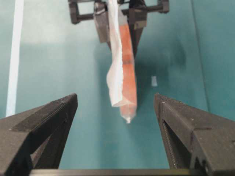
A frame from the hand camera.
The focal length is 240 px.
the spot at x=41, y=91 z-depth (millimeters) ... 434
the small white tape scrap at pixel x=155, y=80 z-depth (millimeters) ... 424
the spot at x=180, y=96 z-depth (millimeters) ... 412
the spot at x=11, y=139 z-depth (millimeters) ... 81
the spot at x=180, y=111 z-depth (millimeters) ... 106
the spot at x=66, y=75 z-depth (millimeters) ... 438
